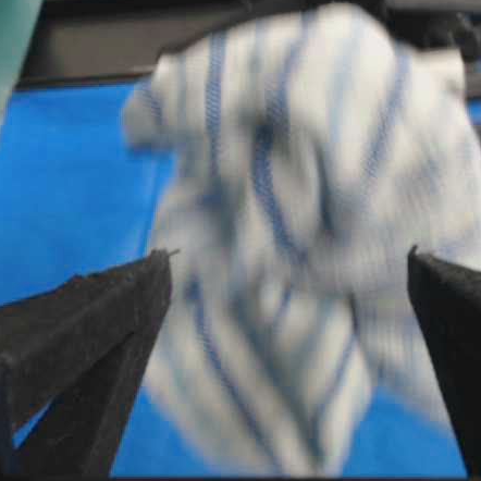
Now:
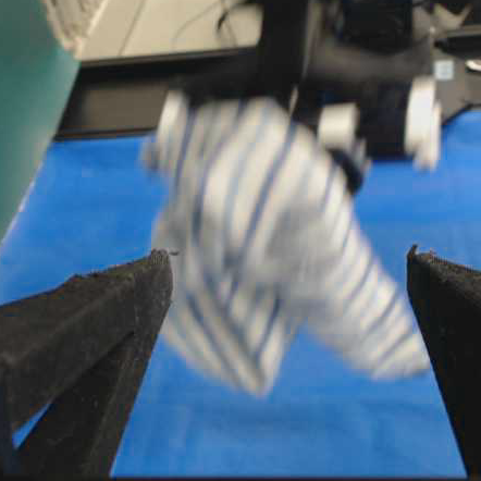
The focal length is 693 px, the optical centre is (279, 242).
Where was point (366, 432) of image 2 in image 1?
[370, 442]
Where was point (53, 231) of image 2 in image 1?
[18, 198]
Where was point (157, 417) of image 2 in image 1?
[137, 423]
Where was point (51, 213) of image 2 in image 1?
[15, 177]
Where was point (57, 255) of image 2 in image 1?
[22, 227]
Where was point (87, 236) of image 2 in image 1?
[55, 205]
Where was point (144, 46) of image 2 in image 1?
out of view
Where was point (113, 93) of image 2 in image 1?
[82, 31]
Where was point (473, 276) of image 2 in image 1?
on the gripper
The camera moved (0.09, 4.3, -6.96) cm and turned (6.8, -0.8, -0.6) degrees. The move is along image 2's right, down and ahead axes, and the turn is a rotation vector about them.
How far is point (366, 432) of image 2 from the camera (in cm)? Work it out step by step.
Match in image 1: (370, 442)
Lens distortion: small
Corrected for the turn = (370, 442) rotated by (-6.8, 0.8, 0.6) degrees = (381, 536)
Parallax in y = 536 − 432 = 104 px
Pixels from centre = 536 − 242 = 294 px
Depth = (focal length × move down − pixels from centre × move ahead) / parallax = (693 × 4.3 − 294 × (-6.96)) / 104 = (2979.9 − (-2046.24)) / 104 = 5026.14 / 104 = 48.3 cm
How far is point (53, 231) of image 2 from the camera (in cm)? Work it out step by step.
Match in image 1: (18, 198)
Lens distortion: small
Corrected for the turn = (18, 198) rotated by (-6.8, 0.8, 0.6) degrees = (29, 278)
Parallax in y = 278 − 231 = 47 px
Pixels from centre = 278 − 242 = 36 px
Depth = (focal length × move down − pixels from centre × move ahead) / parallax = (693 × 4.3 − 36 × (-6.96)) / 47 = (2979.9 − (-250.56)) / 47 = 3230.46 / 47 = 68.7 cm
